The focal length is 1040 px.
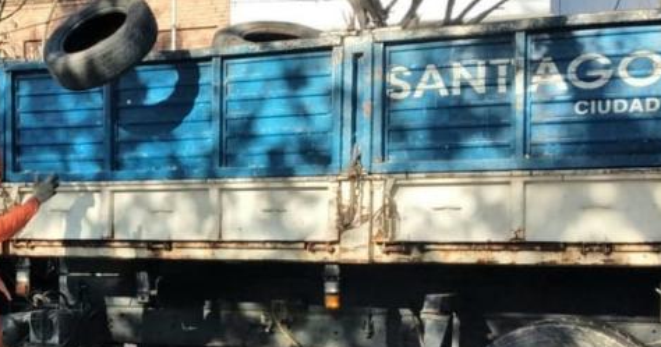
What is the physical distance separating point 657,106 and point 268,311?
7.44ft

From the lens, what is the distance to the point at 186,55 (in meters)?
5.60

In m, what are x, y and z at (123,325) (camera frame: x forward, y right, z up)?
(6.01, -1.22, -0.89)

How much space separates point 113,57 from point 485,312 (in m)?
2.37

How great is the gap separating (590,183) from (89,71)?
104 inches

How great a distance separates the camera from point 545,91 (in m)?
4.97

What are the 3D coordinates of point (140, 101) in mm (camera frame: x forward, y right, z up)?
(5723, -1059, 405)

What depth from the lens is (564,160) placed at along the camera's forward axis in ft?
16.1

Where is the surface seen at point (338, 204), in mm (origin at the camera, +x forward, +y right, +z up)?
(5200, 35, -153)

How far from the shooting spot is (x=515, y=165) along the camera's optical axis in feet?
16.2

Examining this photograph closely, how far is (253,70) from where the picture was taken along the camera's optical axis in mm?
5469

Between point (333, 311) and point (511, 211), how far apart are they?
1190 mm

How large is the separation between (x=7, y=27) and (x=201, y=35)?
392 centimetres

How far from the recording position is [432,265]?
5.30m

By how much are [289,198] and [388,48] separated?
2.95 feet

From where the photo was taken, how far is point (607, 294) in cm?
516

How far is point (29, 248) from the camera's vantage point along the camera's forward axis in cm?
590

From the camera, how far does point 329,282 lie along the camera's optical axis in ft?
17.4
